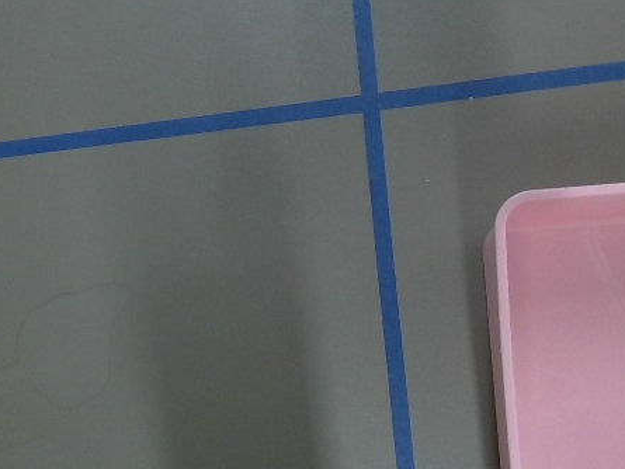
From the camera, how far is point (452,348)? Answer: about 366 mm
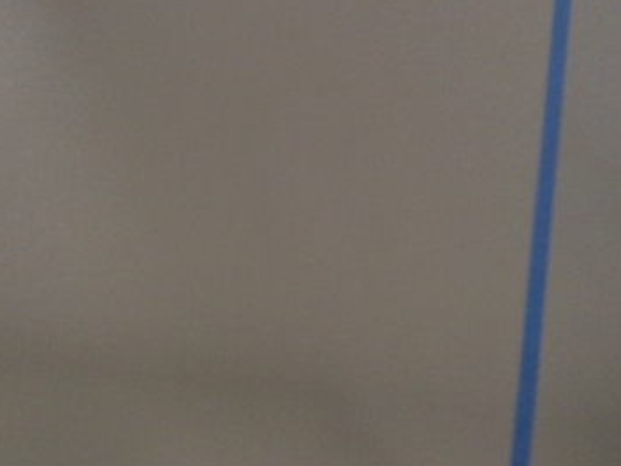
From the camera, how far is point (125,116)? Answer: about 462 mm
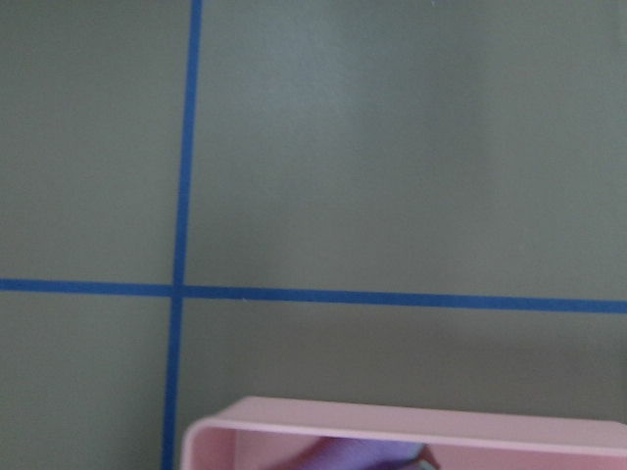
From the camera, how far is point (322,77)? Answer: about 380 mm
